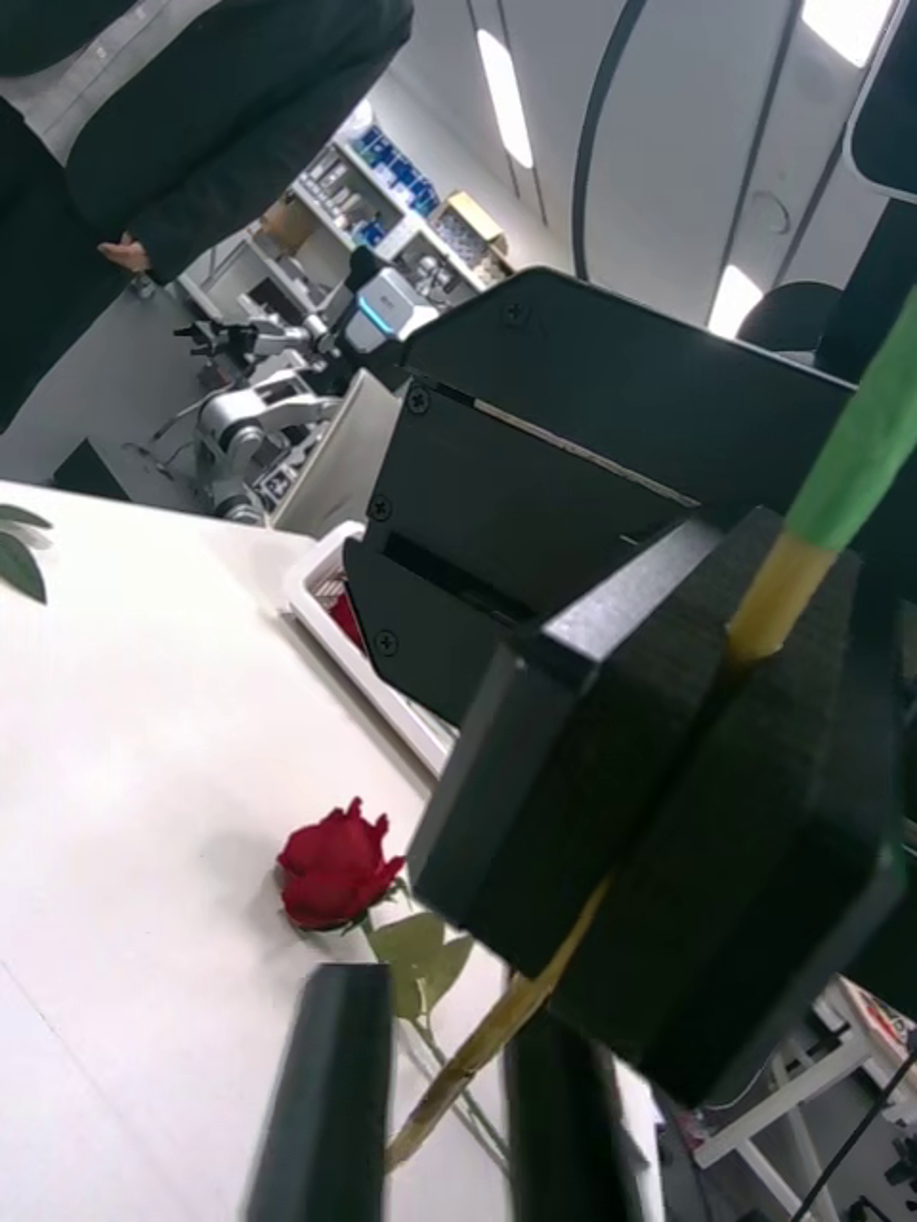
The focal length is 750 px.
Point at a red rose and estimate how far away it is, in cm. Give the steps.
Pixel: (333, 871)
Edge pixels: (283, 900), (381, 844)
Size in the image = √((381 - 283)² + (900 - 844)²) = 113 px
Physical size ≈ 6.5 cm
Depth = focal length · physical size / size in the image = 750 · 6.5 / 113 = 43.1 cm
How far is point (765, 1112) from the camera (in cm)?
238.1
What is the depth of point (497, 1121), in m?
0.461
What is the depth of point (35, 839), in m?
0.343
